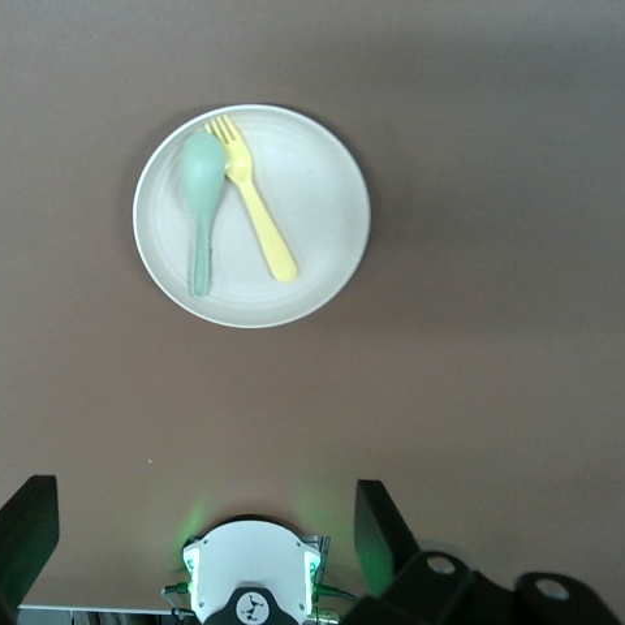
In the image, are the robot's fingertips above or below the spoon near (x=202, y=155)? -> below
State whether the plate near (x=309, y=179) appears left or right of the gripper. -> right
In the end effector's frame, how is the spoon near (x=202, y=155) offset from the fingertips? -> left: 20 millimetres, then up: 169 millimetres, then forward: 249 millimetres
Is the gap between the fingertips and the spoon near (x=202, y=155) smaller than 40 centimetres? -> yes
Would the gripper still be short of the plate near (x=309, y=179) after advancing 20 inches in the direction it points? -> no
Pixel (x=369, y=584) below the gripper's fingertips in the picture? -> yes
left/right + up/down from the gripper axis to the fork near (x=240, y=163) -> right: 10 millimetres, then up: 166 millimetres
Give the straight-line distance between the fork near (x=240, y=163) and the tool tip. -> 313 millimetres
